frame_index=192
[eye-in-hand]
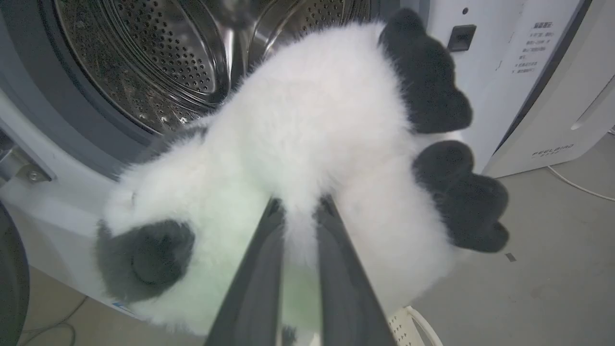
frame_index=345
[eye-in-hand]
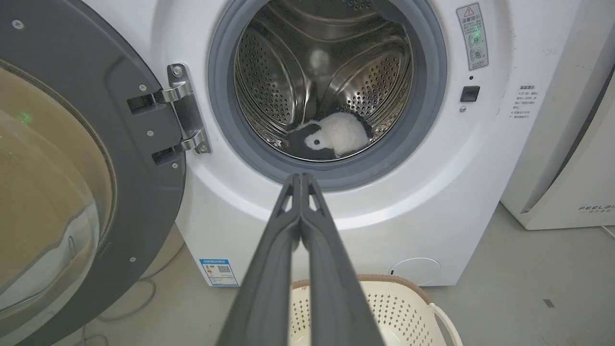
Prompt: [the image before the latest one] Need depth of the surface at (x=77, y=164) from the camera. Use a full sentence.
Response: The surface at (x=77, y=164) is at a depth of 22.0 cm.

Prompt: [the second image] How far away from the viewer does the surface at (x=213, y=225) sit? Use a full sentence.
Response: Looking through the camera, the surface at (x=213, y=225) is about 46.9 cm away.

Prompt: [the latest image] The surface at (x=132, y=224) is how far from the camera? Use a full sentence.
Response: Looking through the camera, the surface at (x=132, y=224) is about 32.4 cm away.

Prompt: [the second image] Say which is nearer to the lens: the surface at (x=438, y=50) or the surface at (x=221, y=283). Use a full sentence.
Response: In the depth comparison of the surface at (x=438, y=50) and the surface at (x=221, y=283), the closer one is the surface at (x=438, y=50).

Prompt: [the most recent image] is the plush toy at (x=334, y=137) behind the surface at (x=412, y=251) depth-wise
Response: yes

